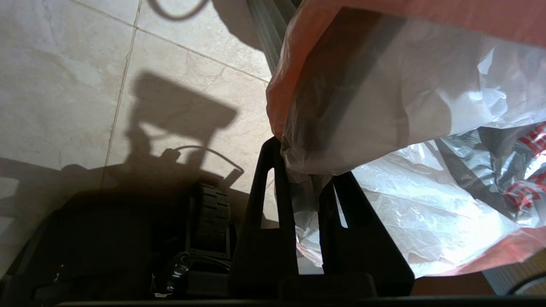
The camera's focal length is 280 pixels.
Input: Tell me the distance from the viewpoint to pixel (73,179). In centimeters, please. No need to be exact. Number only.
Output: 50
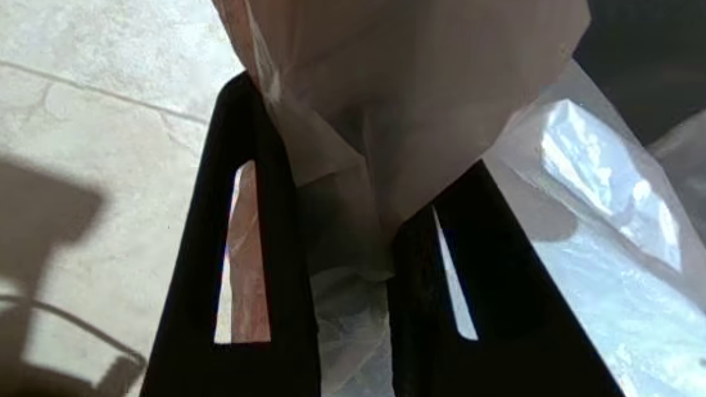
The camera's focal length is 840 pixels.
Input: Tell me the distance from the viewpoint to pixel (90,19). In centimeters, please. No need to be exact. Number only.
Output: 40
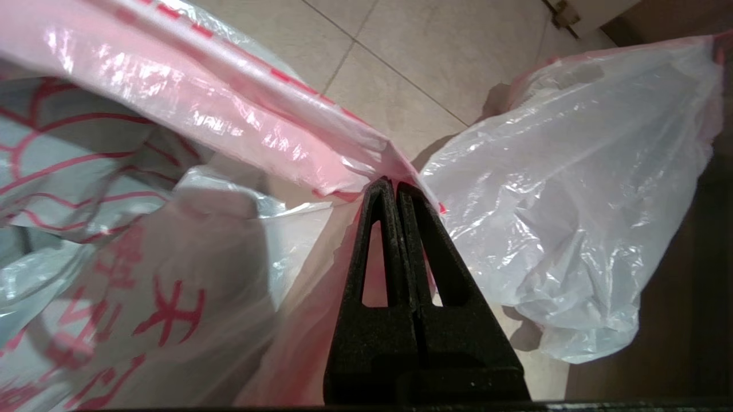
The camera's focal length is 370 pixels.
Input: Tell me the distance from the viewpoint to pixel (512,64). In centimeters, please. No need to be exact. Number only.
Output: 65
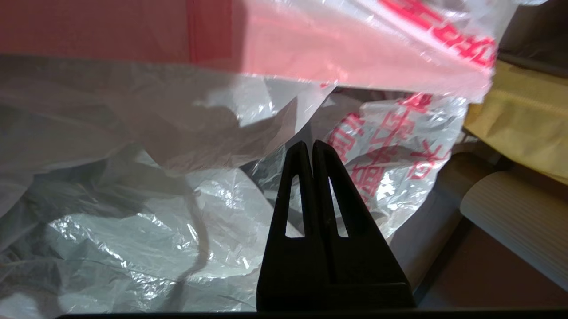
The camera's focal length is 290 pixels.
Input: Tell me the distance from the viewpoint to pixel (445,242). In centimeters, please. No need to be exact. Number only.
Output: 105
